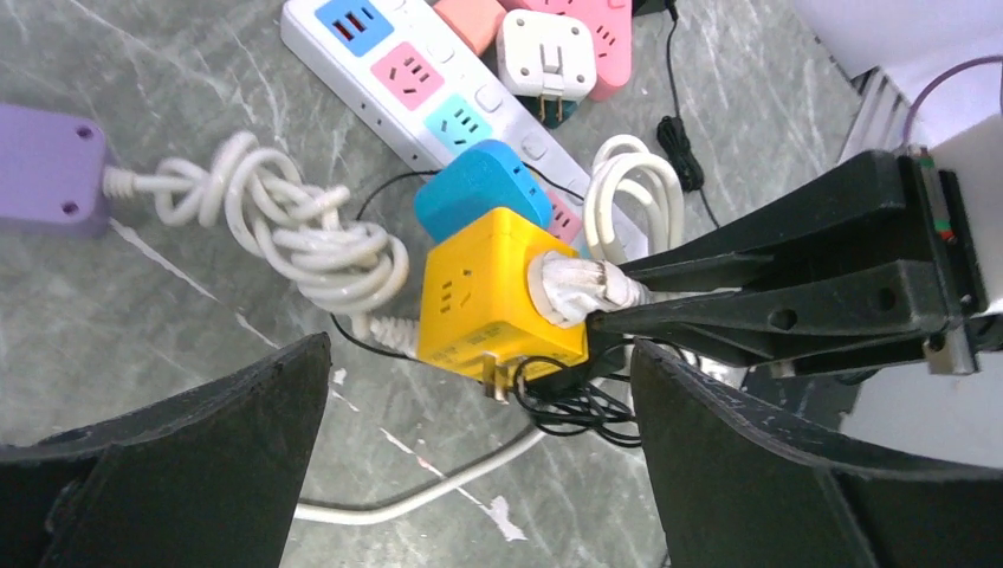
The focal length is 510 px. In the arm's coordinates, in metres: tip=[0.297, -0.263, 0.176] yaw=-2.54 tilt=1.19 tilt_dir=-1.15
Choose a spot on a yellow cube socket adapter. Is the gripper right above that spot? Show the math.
Yellow cube socket adapter: at (481, 326)
Spot straight below the gripper: (374, 383)
Gap right in the picture ≈ 0.021 m
Gap up in the picture ≈ 0.017 m
Picture right, in the arm's axes = (cos(yaw), sin(yaw)) = (cos(-2.54), sin(-2.54)) = (-0.824, -0.566)
Picture up, in the arm's axes = (-sin(yaw), cos(yaw)) = (0.566, -0.824)
Move = gap right * picture right + gap up * picture up = 0.021 * (-0.824, -0.566) + 0.017 * (0.566, -0.824) = (-0.008, -0.026) m
Goal = tip + move = (0.297, -0.263) + (-0.008, -0.026) = (0.289, -0.289) m
Length of the move = sqrt((-0.008)^2 + (-0.026)^2) = 0.027 m
Lined up (within 0.02 m)? 0.027 >= 0.02, so no
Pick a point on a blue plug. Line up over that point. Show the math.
Blue plug: at (485, 180)
Spot straight below the gripper: (374, 383)
Gap right in the picture ≈ 0.028 m
Gap up in the picture ≈ 0.091 m
Picture right, in the arm's axes = (cos(yaw), sin(yaw)) = (cos(-2.54), sin(-2.54)) = (-0.824, -0.566)
Picture up, in the arm's axes = (-sin(yaw), cos(yaw)) = (0.566, -0.824)
Move = gap right * picture right + gap up * picture up = 0.028 * (-0.824, -0.566) + 0.091 * (0.566, -0.824) = (0.028, -0.091) m
Goal = tip + move = (0.297, -0.263) + (0.028, -0.091) = (0.325, -0.354) m
Length of the move = sqrt(0.028^2 + (-0.091)^2) = 0.095 m
Lined up already (within 0.02 m)? 0.095 >= 0.02, so no
